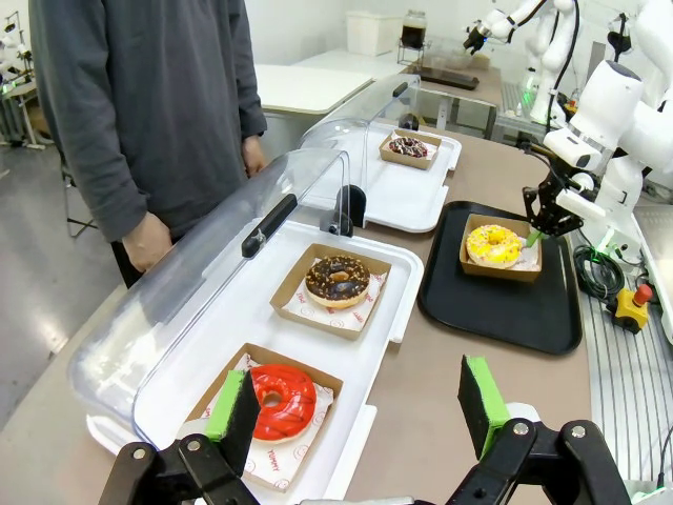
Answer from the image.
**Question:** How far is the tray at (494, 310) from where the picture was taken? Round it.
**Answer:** 21 in

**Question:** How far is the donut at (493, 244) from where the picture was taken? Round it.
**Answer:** 24 in

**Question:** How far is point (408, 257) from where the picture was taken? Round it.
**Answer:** 23 in

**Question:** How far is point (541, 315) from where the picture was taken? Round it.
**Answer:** 21 in

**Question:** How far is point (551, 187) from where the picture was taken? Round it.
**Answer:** 20 in

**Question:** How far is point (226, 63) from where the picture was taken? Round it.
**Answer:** 26 in

